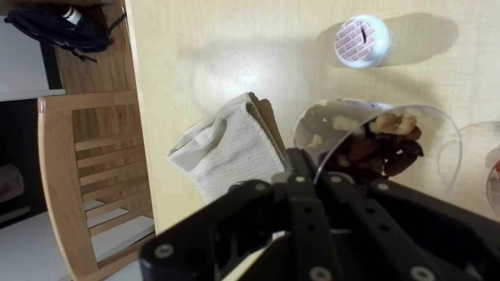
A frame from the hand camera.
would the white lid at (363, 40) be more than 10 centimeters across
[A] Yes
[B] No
B
